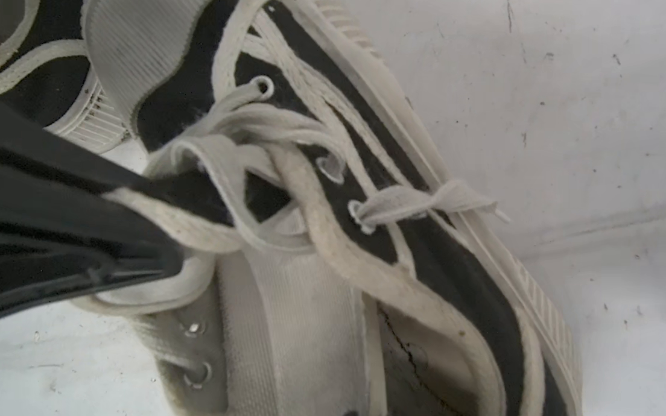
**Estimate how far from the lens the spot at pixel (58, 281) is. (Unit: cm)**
Depth: 9.6 cm.

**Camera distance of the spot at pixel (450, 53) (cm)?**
It's about 20.2 cm away.

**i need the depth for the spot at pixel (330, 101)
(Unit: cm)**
Depth: 12.4 cm.

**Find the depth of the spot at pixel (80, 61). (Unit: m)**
It's roughly 0.250 m from the lens.

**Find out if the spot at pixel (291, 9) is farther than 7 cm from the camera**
Yep

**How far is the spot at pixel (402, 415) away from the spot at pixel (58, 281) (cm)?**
That's roughly 10.0 cm.

